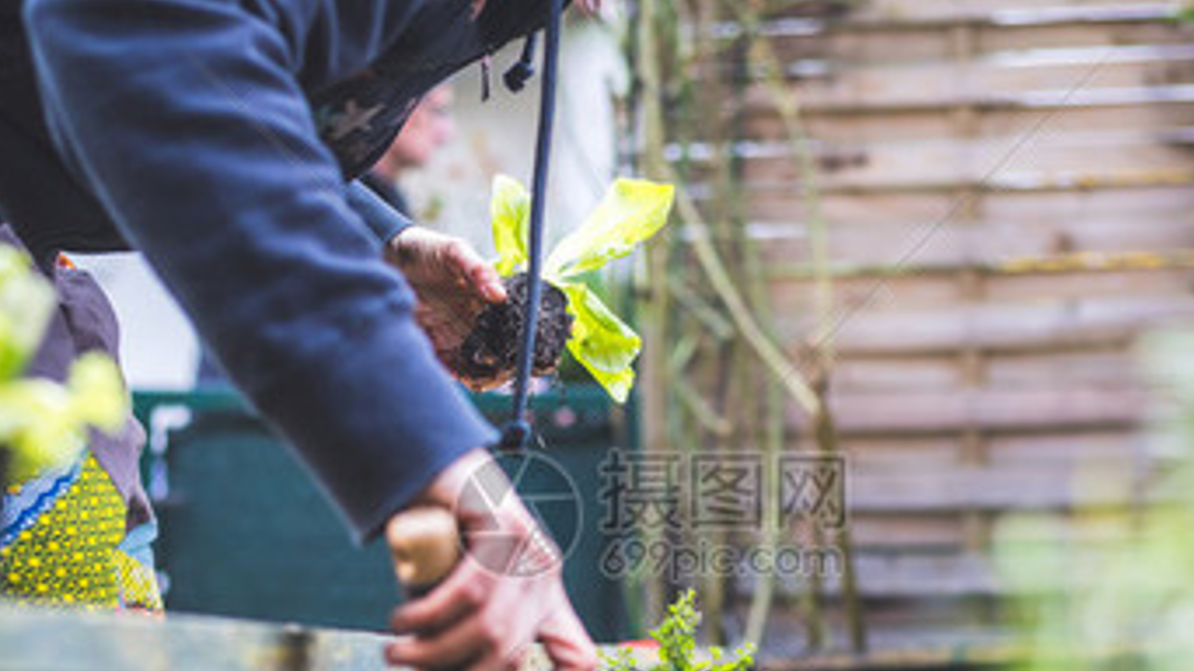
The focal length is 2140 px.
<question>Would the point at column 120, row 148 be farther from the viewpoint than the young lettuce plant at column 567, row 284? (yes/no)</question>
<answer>No.</answer>
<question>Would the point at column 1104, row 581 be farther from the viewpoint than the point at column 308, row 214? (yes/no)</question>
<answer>No.</answer>
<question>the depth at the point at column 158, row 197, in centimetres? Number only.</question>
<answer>92.3</answer>
